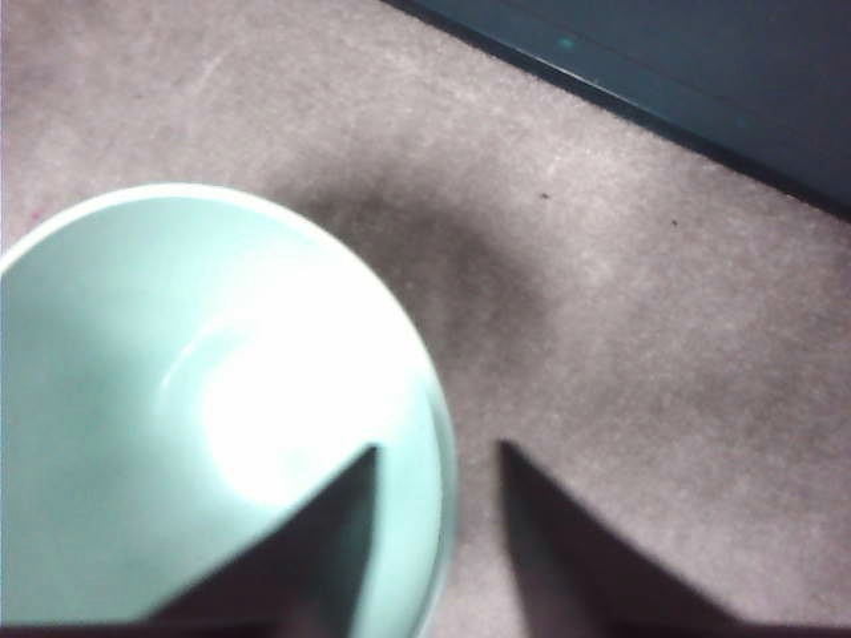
Query: How big is the gap between the gripper tips and the teal bowl near column 205, row 355 in mm? Digits only.
Result: 83
